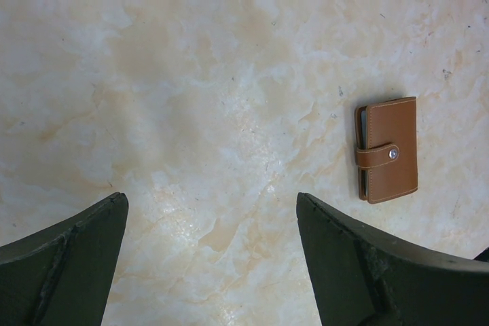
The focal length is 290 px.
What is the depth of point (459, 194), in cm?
37.9
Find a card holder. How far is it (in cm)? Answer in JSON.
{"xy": [385, 120], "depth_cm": 29.2}
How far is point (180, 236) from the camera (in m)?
0.264
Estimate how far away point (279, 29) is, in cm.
26.5
